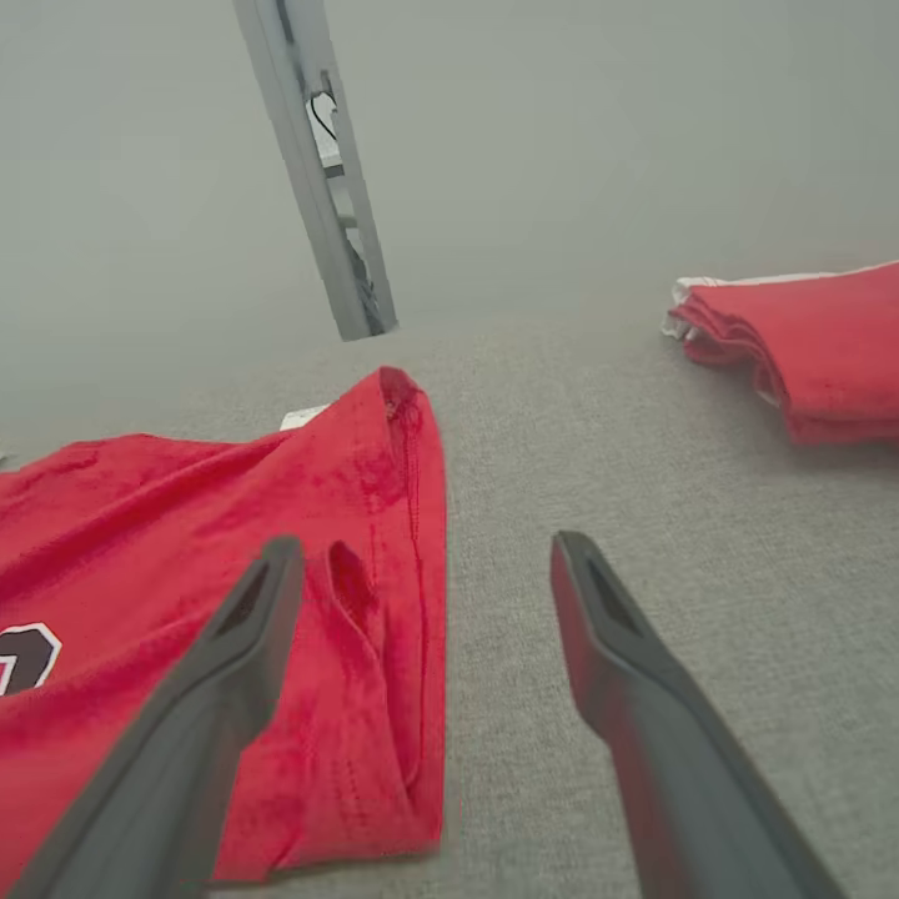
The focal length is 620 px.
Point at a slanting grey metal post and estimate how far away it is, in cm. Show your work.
Position in the image: (295, 83)
Opposite edges: (287, 172), (357, 152)
Apparent size = sqrt((357 - 287)**2 + (172 - 152)**2) = 73 px
True size ~ 7.2 cm
Depth = focal length * true size / apparent size = 620 * 7.2 / 73 = 61.2 cm
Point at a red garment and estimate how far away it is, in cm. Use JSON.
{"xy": [55, 576], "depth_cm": 26.3}
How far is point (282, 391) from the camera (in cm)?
38.2
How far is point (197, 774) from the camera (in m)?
0.07
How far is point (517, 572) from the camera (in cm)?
21.8
